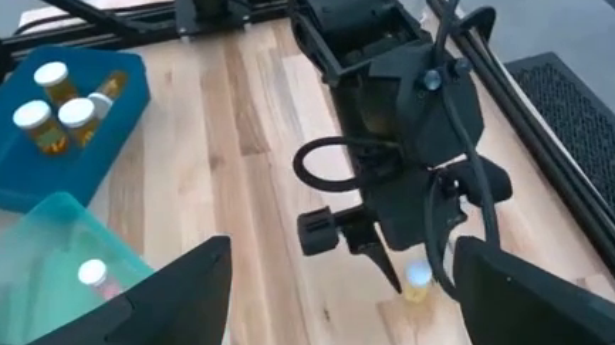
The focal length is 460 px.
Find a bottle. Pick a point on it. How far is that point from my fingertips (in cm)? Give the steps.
Where the fingertips would meet: pixel (339, 247), depth ≈ 10.9 cm
Bottle: pixel (31, 118), depth ≈ 60.2 cm
Ahead = object depth − fingertip depth = 60.2 − 10.9 = 49.3 cm
Right of the fingertips ≈ -35.7 cm
Down from the fingertips ≈ -8.6 cm
Distance = √(ahead² + right² + down²) = √(49.3² + (-35.7)² + (-8.6)²) = 61.5 cm
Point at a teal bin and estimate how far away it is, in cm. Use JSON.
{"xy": [13, 296], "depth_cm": 52.1}
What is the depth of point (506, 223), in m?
0.53
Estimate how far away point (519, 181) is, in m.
0.56
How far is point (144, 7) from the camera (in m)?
0.86
